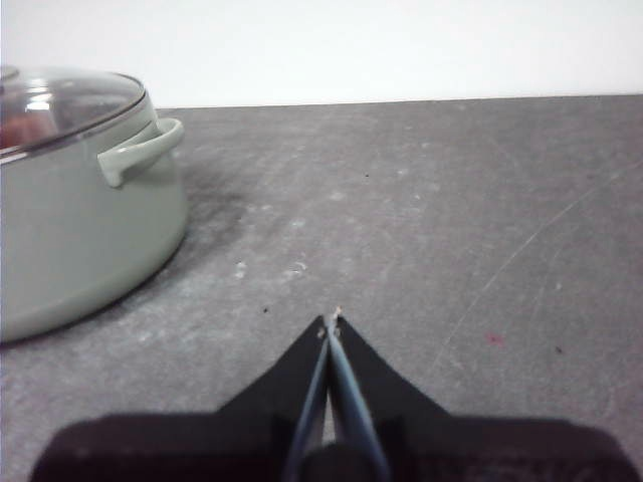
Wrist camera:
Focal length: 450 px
(1) Please identify which of pixel 353,41 and pixel 622,125 is nearest the camera. Answer in a sentence.
Solution: For pixel 353,41 versus pixel 622,125, closer to the camera is pixel 622,125.
(2) What's the distance from my viewpoint to pixel 505,131? (Unit: meters) Answer in a sentence.
Solution: Pixel 505,131 is at a depth of 0.581 meters.
(3) Could you estimate how far pixel 348,434 is from the camera? (Unit: meters) Answer in a sentence.
Solution: Measured from the camera, pixel 348,434 is 0.102 meters away.
(4) what is distance of pixel 384,208 to the camera
(Unit: meters) Answer in a sentence.
Solution: Pixel 384,208 sits 0.446 meters from the camera.
(5) How much greater is the camera distance to pixel 170,109 than to pixel 532,92? (Unit: meters) Answer in a sentence.
Solution: Subtracting the depth of pixel 532,92 from that of pixel 170,109 gives 0.174 meters.
(6) In three-dimensional space, how far apart are pixel 532,92 and pixel 348,434? (Unit: meters) Answer in a sentence.
Solution: Pixel 532,92 and pixel 348,434 sit about 0.711 meters from each other.
